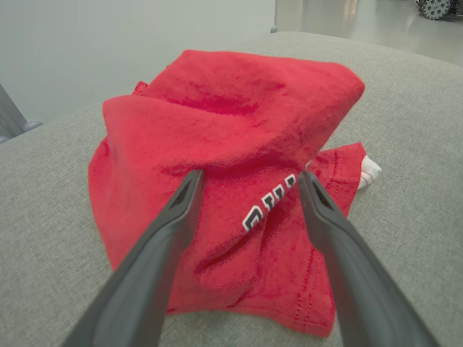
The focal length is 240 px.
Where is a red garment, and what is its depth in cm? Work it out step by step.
Position in the image: (235, 116)
Edges: (204, 309), (243, 53)
Span in pixels = √((243 − 204)² + (309 − 53)²) = 259 px
Actual span ≈ 12.3 cm
Depth = focal length × actual span ÷ span in pixels = 240 × 12.3 ÷ 259 = 11.4 cm
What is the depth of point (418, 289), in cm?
13.3
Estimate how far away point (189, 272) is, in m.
0.09
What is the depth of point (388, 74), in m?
0.32
